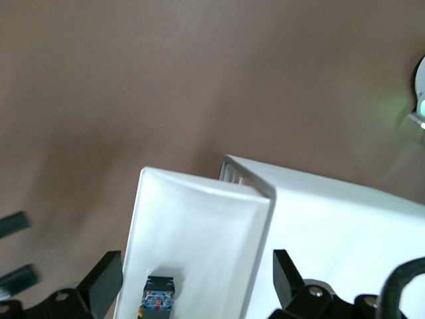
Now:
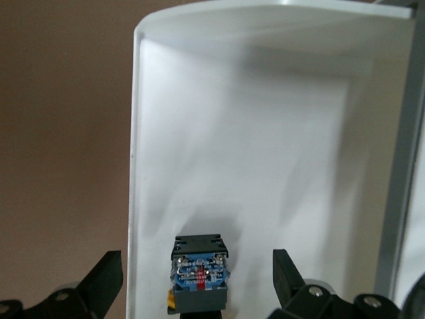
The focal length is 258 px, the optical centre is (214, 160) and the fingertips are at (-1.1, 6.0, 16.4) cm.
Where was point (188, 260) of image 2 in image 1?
[152, 293]
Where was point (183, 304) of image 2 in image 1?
[146, 316]
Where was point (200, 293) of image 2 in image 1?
[156, 311]
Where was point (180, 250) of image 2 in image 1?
[149, 287]
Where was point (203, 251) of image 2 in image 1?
[161, 289]
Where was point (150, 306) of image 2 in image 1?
[127, 312]
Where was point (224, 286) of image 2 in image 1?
[169, 309]
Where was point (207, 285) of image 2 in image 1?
[160, 307]
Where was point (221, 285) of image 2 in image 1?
[168, 308]
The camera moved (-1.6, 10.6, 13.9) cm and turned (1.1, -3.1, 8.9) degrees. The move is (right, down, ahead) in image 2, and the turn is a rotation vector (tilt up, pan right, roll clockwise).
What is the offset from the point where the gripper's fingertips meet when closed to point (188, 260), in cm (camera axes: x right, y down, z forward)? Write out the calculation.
Same point in image 1: (152, 293)
Lens distortion: small
Without the rotation = (152, 293) rotated by (-1.1, 3.1, -8.9) degrees = (188, 305)
Disparity in y = 305 − 260 = 45 px
Pixels from centre = 305 − 160 = 145 px
Depth = (focal length × move down − pixels from centre × move ahead) / disparity = (258 × 10.6 − 145 × 13.9) / 45 = (2734.8 − 2015.5) / 45 = 719.3 / 45 = 16.0 cm
Right of the camera = (x − centre x) × depth / focal length = (188 − 214) × 16.0 / 258 = -1.6 cm
Down from the camera = (y − centre y) × depth / focal length = (260 − 160) × 16.0 / 258 = 6.2 cm
From the fingertips = (right, down, depth) − fingertips = (-1.6, 6.2, 16.0) − (-1.1, 6.0, 16.4) = (-0.5, 0.2, -0.4) cm
Between the fingers? yes
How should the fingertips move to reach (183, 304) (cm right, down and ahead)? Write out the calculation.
Same point in image 1: (146, 316)
Lens distortion: small
Without the rotation = (146, 316) rotated by (-1.1, 3.1, -8.9) degrees = (185, 329)
Disparity in y = 329 − 304 = 25 px
Pixels from centre = 329 − 160 = 169 px
Depth = (focal length × move down − pixels from centre × move ahead) / disparity = (258 × 10.6 − 169 × 13.9) / 25 = (2734.8 − 2349.1) / 25 = 385.7 / 25 = 15.4 cm
Right of the camera = (x − centre x) × depth / focal length = (183 − 214) × 15.4 / 258 = -1.9 cm
Down from the camera = (y − centre y) × depth / focal length = (304 − 160) × 15.4 / 258 = 8.6 cm
From the fingertips = (right, down, depth) − fingertips = (-1.9, 8.6, 15.4) − (-1.1, 6.0, 16.4) = (-0.8, 2.6, -1.0) cm
Between the fingers? no
